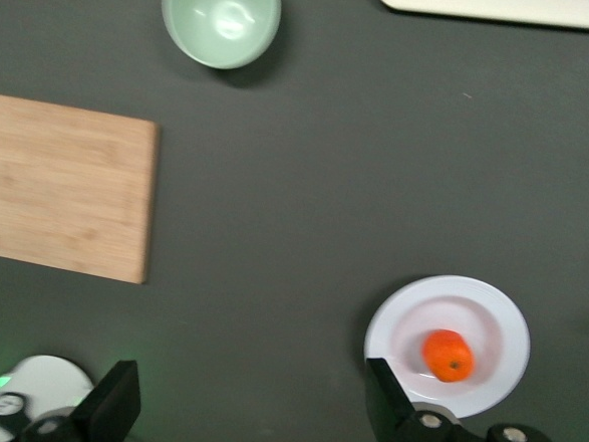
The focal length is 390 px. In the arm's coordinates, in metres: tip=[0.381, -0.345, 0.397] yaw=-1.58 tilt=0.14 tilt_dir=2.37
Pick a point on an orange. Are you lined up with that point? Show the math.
Orange: at (448, 354)
Spot straight below the gripper: (298, 227)
Gap right in the image ≈ 0.202 m
Gap up in the image ≈ -0.165 m
Image right, in the arm's axes = (cos(yaw), sin(yaw)) = (cos(-1.58), sin(-1.58)) = (-0.009, -1.000)
Image up, in the arm's axes = (-sin(yaw), cos(yaw)) = (1.000, -0.009)
Move = gap right × image right + gap up × image up = 0.202 × (-0.009, -1.000) + (-0.165) × (1.000, -0.009) = (-0.167, -0.201) m
New position = tip + move = (0.381, -0.345) + (-0.167, -0.201) = (0.214, -0.546) m
Length of the move = √((-0.167)² + (-0.201)²) = 0.261 m
Lined up (within 0.02 m)? 0.261 ≥ 0.02, so no
